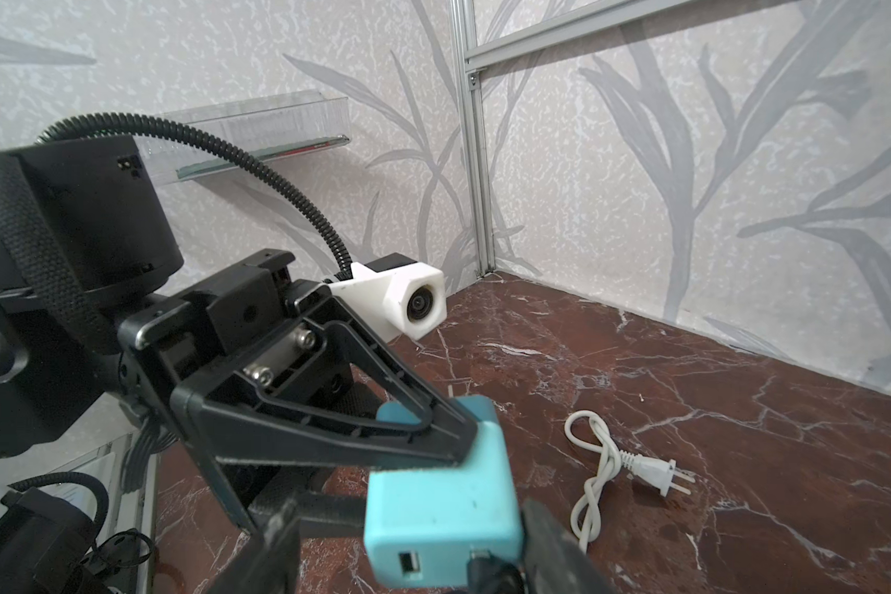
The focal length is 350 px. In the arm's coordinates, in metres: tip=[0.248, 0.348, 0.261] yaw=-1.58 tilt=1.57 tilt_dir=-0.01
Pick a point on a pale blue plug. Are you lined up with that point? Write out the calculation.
Pale blue plug: pixel (442, 520)
Where the gripper would land if lowered straight down: (400, 517)
Offset right in the picture ≈ 0.012 m
Offset up in the picture ≈ -0.005 m
Picture right, in the arm's axes = (cos(yaw), sin(yaw)) = (cos(-1.58), sin(-1.58)) = (-0.009, -1.000)
Picture up, in the arm's axes = (-sin(yaw), cos(yaw)) = (1.000, -0.009)
Move = offset right × picture right + offset up × picture up = 0.012 × (-0.009, -1.000) + (-0.005) × (1.000, -0.009) = (-0.005, -0.012) m
New position = tip + move = (0.248, 0.348) + (-0.005, -0.012) = (0.243, 0.336) m
Length of the move = √((-0.005)² + (-0.012)²) = 0.013 m
Lined up (within 0.02 m)? 0.013 < 0.02, so yes
